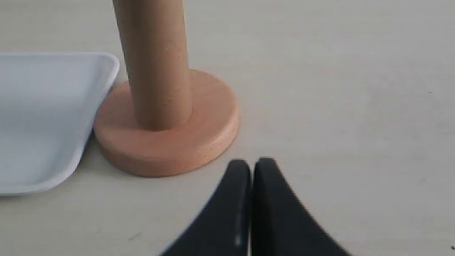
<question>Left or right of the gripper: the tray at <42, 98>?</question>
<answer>Going by the photo, left.</answer>
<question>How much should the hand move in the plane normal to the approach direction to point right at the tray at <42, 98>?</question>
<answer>The gripper should go 20.7 cm to the left and 9.7 cm down.</answer>
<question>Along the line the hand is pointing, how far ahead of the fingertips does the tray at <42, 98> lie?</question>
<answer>About 28.9 cm, forward only.</answer>
